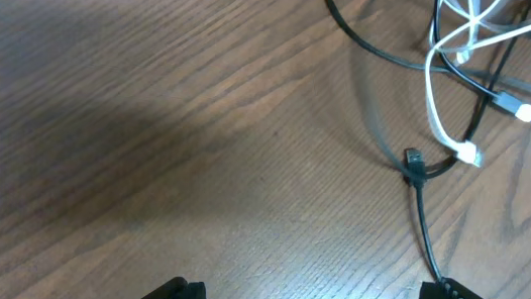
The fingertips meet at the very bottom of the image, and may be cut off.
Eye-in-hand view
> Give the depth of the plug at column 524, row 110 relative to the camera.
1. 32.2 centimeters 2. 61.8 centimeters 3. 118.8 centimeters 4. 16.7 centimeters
1
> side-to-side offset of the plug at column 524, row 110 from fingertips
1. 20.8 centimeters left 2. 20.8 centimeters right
2
